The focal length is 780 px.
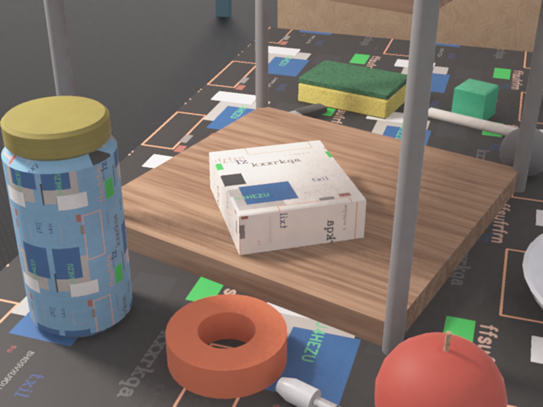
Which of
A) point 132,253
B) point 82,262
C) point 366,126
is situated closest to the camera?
point 82,262

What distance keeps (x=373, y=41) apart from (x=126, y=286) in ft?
1.923

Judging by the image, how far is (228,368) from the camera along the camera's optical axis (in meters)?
0.403

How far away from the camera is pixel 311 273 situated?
48.2cm

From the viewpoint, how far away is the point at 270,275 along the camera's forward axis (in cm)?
48.0

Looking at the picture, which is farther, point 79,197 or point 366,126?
point 366,126

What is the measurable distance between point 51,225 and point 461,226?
0.272m

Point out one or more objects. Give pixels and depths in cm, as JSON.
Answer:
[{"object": "plug", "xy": [311, 110], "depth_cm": 73.8}, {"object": "box", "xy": [285, 197], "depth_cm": 50.4}, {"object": "cube", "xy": [475, 99], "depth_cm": 71.8}]

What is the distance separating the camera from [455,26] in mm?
1004

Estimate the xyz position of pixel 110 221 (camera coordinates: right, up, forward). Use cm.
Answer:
(-8.7, -1.0, 42.7)

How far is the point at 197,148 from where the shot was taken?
2.095 feet

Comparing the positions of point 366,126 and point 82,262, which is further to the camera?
point 366,126

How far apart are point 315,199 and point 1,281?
0.683ft

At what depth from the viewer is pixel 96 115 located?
0.411 m

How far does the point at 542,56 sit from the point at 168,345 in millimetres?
337

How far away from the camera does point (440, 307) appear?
0.481 meters

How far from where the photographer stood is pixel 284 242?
502mm

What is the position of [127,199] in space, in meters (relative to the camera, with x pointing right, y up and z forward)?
(-0.103, 0.003, 0.562)
